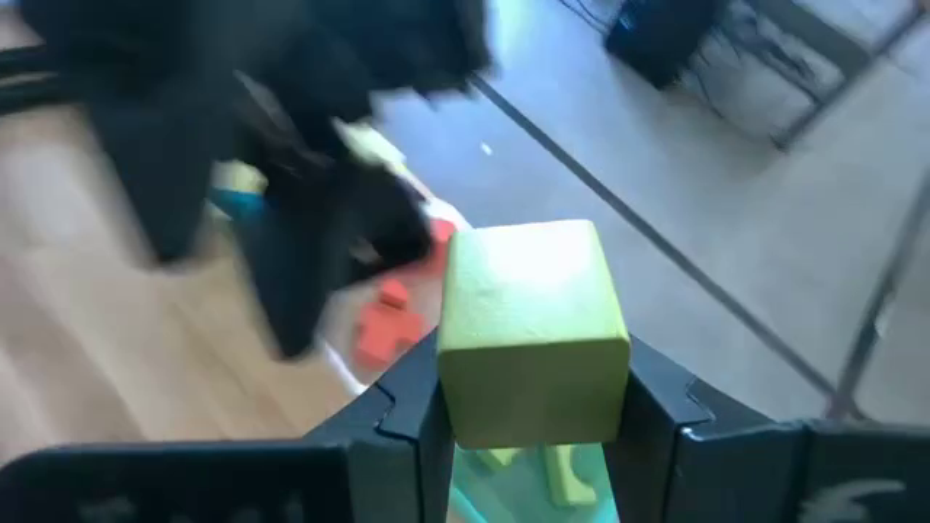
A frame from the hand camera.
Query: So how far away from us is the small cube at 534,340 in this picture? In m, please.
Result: 0.076m
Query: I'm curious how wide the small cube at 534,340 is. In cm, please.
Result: 3.1cm
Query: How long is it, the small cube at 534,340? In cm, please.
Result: 4.3cm
